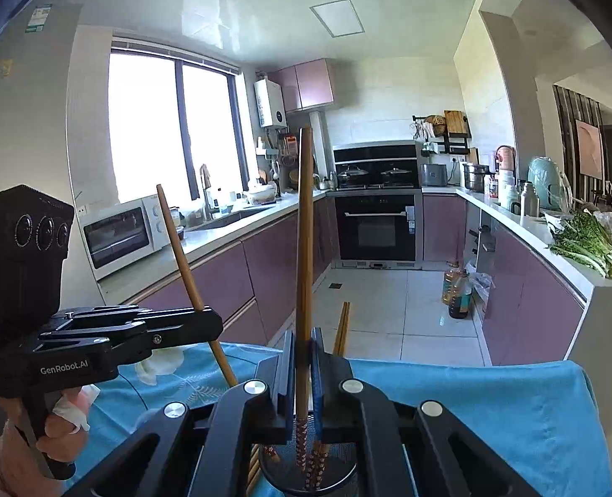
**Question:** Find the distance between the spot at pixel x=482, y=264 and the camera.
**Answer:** It's about 53.5in away.

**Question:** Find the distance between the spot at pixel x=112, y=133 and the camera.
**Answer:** It's about 42.5in away.

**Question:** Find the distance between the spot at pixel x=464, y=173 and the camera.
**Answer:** It's about 67.3in away.

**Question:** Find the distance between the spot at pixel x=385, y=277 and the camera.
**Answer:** It's about 88.5in away.

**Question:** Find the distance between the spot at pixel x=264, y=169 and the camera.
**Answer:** It's about 93.2in away.

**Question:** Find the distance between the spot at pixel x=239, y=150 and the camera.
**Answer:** It's about 90.2in away.

